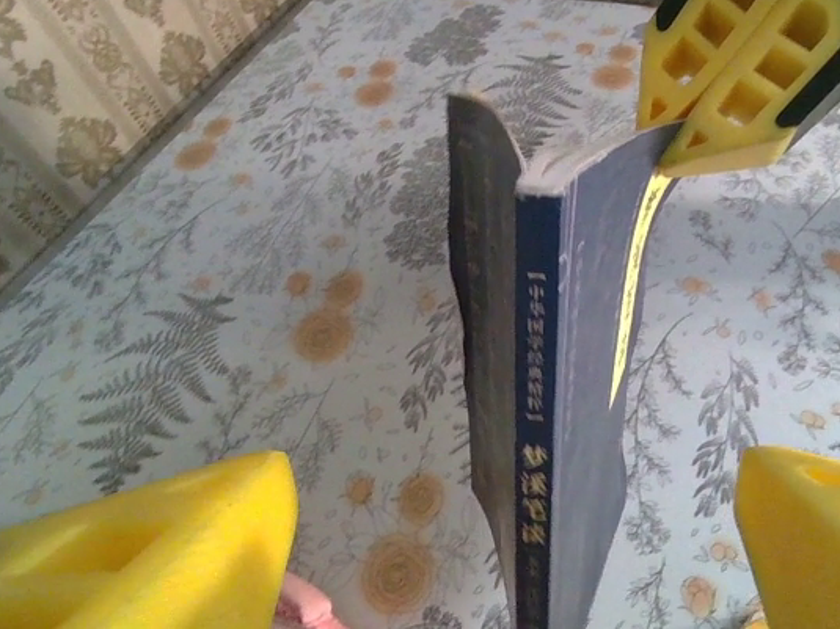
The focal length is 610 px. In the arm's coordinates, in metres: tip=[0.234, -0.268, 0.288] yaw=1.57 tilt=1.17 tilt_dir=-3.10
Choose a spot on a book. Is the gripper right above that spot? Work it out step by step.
Book: at (548, 229)
Going straight down, the gripper lands at: (543, 562)
Gap right in the image ≈ 0.007 m
Gap up in the image ≈ 0.035 m
Image right, in the arm's axes = (cos(yaw), sin(yaw)) = (cos(1.57), sin(1.57)) = (0.001, 1.000)
Image up, in the arm's axes = (-sin(yaw), cos(yaw)) = (-1.000, 0.001)
Move = gap right × image right + gap up × image up = 0.007 × (0.001, 1.000) + 0.035 × (-1.000, 0.001) = (-0.035, 0.007) m
Target = tip + move = (0.234, -0.268) + (-0.035, 0.007) = (0.199, -0.261) m
Distance to move = √((-0.035)² + 0.007²) = 0.036 m
Lined up (within 0.02 m)? 0.036 ≥ 0.02, so no
